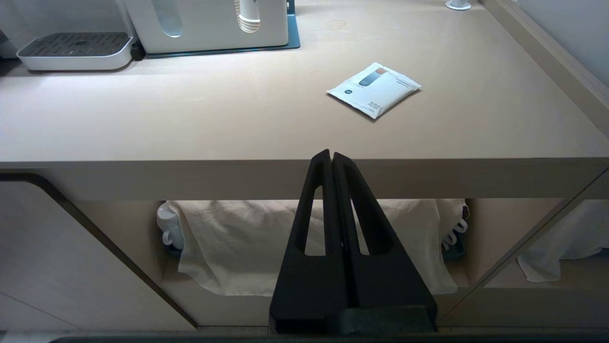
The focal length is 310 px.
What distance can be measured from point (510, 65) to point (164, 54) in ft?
2.078

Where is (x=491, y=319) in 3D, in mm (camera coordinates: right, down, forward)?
(605, 468, 988)

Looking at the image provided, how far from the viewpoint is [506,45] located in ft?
1.930

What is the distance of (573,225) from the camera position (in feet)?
2.346

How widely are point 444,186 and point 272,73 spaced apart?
1.103 ft

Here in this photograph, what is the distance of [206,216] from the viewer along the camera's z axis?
2.423 ft

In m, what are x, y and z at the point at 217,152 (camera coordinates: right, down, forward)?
(-0.117, -0.030, 0.413)

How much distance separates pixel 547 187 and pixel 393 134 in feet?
0.815

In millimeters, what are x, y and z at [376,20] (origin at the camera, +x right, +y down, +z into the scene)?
(155, -336, 666)

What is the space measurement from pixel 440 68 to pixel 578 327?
112.2 cm

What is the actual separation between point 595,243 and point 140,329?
4.447 feet

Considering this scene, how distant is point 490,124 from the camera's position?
1.446 ft

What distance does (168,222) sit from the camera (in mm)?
730

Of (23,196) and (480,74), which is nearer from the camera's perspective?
(23,196)

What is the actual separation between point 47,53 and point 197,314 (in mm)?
783

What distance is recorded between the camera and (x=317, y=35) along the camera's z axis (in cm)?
62.6

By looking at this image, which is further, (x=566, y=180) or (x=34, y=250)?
(x=34, y=250)

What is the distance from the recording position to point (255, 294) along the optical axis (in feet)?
2.574

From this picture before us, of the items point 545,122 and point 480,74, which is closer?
point 545,122

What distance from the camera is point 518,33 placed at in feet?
1.954

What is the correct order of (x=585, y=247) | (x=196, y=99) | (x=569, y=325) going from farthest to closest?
(x=569, y=325) > (x=585, y=247) > (x=196, y=99)

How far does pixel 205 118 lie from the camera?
0.460 meters

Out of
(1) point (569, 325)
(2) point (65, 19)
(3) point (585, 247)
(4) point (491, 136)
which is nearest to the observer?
(4) point (491, 136)
